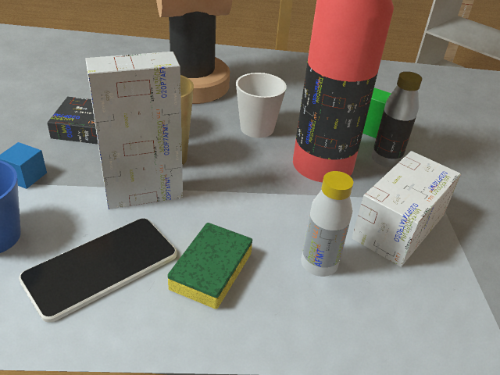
(1) Which object has the greater depth, the cup @ (x=259, y=108) or the box @ (x=137, y=126)?
Solution: cup
(2) Which object has the greater depth, the bottle @ (x=328, y=225) or point (x=258, y=73)?
Solution: point (x=258, y=73)
(3) Which object has the greater depth, the sponge @ (x=210, y=265) or point (x=222, y=33)?
Solution: point (x=222, y=33)
(4) Which object has the greater depth, point (x=208, y=44) or point (x=369, y=13)?
Solution: point (x=208, y=44)
